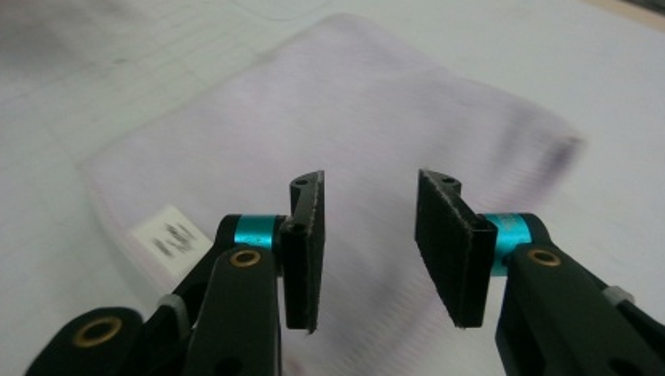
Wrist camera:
Of pixel [487, 90] and pixel [40, 185], which sits deeper in the scene? Pixel [487, 90].
Tell me the distance between pixel [632, 18] and pixel [193, 206]. No need to be exact. 15 inches.
Camera-to-pixel [23, 307] range? No need to be exact. 6 inches.
From the viewpoint of this shot, is pixel [632, 18] under 20 inches away? Yep.
how far away is pixel [85, 23] from the camera in this shot
No need to be exact. 11 inches.
If I'm looking through this camera, how far away is pixel [193, 206]? No need to be exact. 8 inches.
Distance from camera to pixel [524, 220]: does it exceed 2 inches? Yep.
